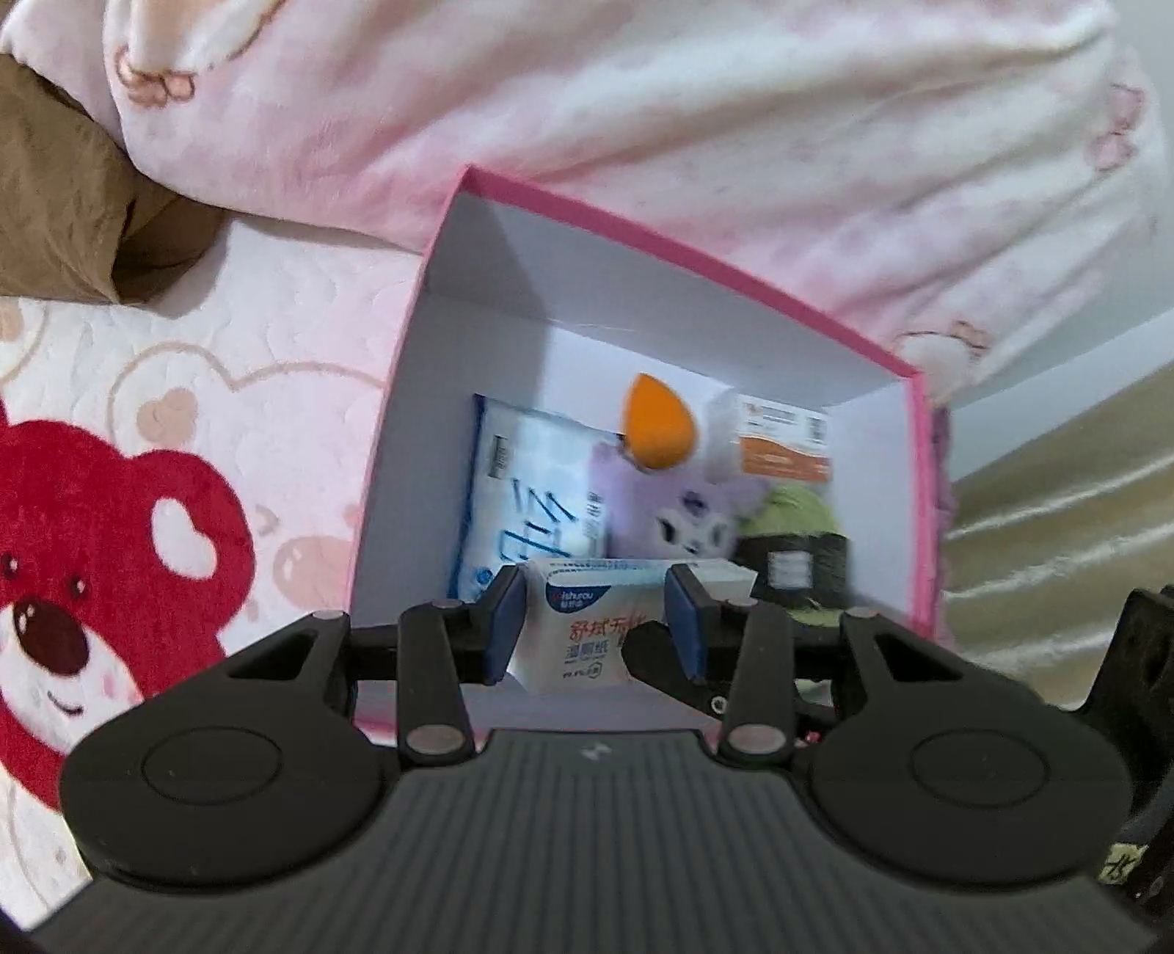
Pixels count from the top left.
[request] need width of the orange sponge
Options: 39 mm | 23 mm | 67 mm | 114 mm
[reply] 39 mm
[request] The pink-white blanket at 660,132 is how far from the camera?
Options: 80 mm | 341 mm | 211 mm | 130 mm
[reply] 211 mm
[request] Out of the beige curtain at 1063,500 and the blue-white wipes pack at 513,483, which is closer in?
Options: the beige curtain | the blue-white wipes pack
[reply] the blue-white wipes pack
[request] which of the small tissue pack at 579,630 and the orange sponge does the camera see from farther away
Options: the small tissue pack | the orange sponge
[reply] the orange sponge
[request] From where the camera stands, is the purple plush or the white-orange carton closer?
Options: the white-orange carton | the purple plush
[reply] the purple plush
